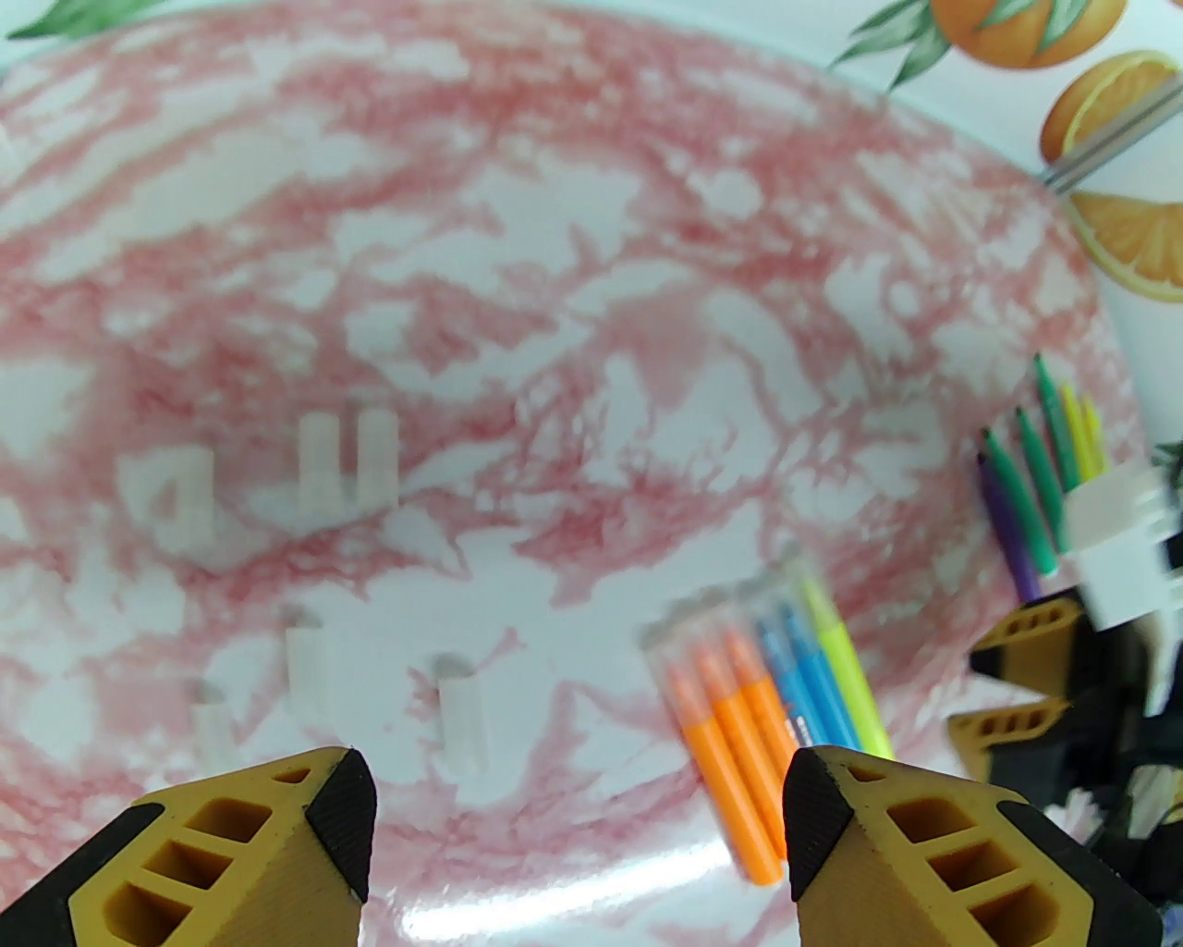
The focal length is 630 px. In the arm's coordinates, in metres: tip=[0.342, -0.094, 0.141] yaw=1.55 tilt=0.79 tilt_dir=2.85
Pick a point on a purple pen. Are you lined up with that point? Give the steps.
Purple pen: pixel (1008, 534)
Where the gripper would land if it went straight down: (448, 700)
Gap right in the picture ≈ 0.337 m
Gap up in the picture ≈ 0.070 m
Picture right, in the arm's axes = (cos(yaw), sin(yaw)) = (cos(1.55), sin(1.55)) = (0.021, 1.000)
Picture up, in the arm's axes = (-sin(yaw), cos(yaw)) = (-1.000, 0.021)
Move = gap right * picture right + gap up * picture up = 0.337 * (0.021, 1.000) + 0.070 * (-1.000, 0.021) = (-0.063, 0.338) m
Target = tip + move = (0.342, -0.094) + (-0.063, 0.338) = (0.279, 0.244) m
Distance to move = sqrt((-0.063)^2 + 0.338^2) = 0.344 m
Lined up (within 0.02 m)? 0.344 >= 0.02, so no
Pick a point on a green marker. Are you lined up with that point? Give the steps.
Green marker: pixel (1008, 474)
Where the gripper would land if it went straight down: (448, 700)
Gap right in the picture ≈ 0.343 m
Gap up in the picture ≈ 0.109 m
Picture right, in the arm's axes = (cos(yaw), sin(yaw)) = (cos(1.55), sin(1.55)) = (0.021, 1.000)
Picture up, in the arm's axes = (-sin(yaw), cos(yaw)) = (-1.000, 0.021)
Move = gap right * picture right + gap up * picture up = 0.343 * (0.021, 1.000) + 0.109 * (-1.000, 0.021) = (-0.102, 0.345) m
Target = tip + move = (0.342, -0.094) + (-0.102, 0.345) = (0.240, 0.251) m
Distance to move = sqrt((-0.102)^2 + 0.345^2) = 0.360 m
Lined up (within 0.02 m)? 0.360 >= 0.02, so no
